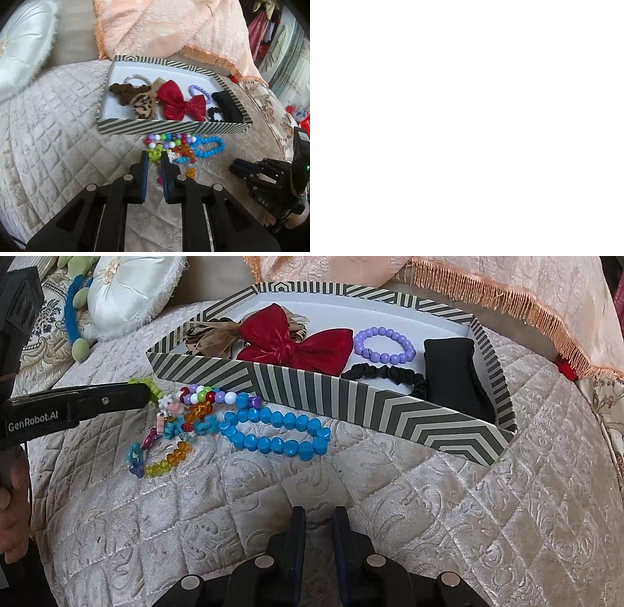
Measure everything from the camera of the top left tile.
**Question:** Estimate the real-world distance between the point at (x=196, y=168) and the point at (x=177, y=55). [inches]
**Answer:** 15.7

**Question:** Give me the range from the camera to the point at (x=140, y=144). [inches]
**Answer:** 6.7

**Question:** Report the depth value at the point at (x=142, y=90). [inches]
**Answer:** 8.2

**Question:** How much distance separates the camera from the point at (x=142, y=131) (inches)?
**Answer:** 6.8

